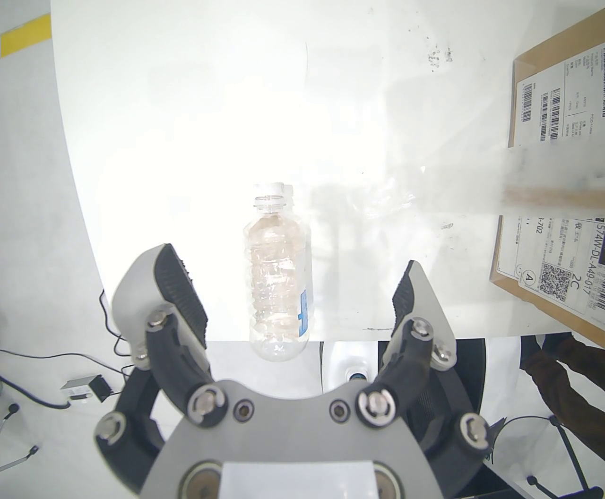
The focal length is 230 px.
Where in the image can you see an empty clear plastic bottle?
[278, 273]

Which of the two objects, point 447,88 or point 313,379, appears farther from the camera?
point 313,379

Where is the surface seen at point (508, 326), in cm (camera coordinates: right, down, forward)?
(27.9, 9.5, 27.4)

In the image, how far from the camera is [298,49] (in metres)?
0.211

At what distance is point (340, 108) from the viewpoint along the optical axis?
8.75 inches

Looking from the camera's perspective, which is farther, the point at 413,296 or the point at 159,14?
the point at 159,14

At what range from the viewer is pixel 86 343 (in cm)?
105.5

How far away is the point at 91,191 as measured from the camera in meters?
0.258

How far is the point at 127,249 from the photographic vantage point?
0.275 metres

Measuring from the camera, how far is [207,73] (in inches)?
8.67

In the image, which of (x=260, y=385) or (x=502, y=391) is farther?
(x=260, y=385)

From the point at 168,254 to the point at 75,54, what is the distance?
308mm

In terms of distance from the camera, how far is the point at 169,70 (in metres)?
0.221

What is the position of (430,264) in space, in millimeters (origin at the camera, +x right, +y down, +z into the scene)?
(160, 13, 258)

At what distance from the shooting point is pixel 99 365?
3.559 ft

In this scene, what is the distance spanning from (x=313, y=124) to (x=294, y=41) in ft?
0.260

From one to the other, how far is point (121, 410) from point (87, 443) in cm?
204.9

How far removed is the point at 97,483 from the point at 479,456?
244.4 cm
